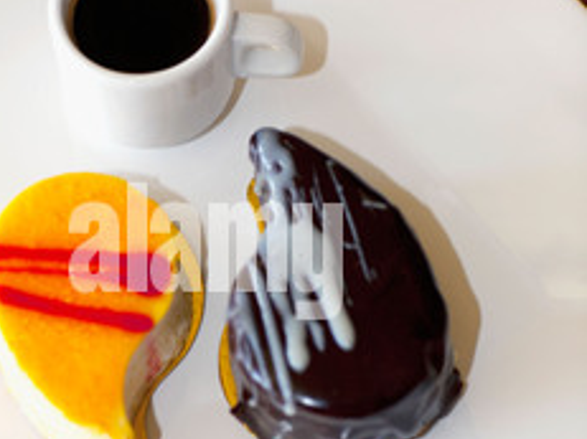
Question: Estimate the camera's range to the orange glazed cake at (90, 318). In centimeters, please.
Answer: 60.6 centimeters

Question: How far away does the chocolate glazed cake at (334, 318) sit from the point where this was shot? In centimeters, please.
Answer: 58.1 centimeters

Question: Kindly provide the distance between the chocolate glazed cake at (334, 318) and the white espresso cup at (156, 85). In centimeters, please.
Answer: 8.1 centimeters

